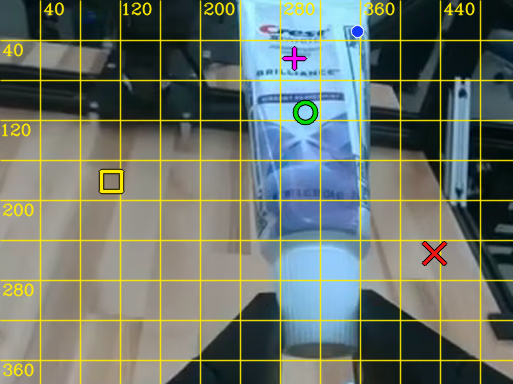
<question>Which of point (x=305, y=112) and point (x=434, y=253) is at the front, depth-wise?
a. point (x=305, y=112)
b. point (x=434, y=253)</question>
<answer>a.</answer>
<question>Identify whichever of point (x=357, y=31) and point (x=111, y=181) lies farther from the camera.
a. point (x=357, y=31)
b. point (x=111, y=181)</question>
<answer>b.</answer>
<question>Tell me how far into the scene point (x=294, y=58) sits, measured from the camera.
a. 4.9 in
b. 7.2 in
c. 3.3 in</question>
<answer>a.</answer>
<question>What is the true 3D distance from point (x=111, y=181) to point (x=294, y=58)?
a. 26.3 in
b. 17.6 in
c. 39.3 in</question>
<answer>b.</answer>
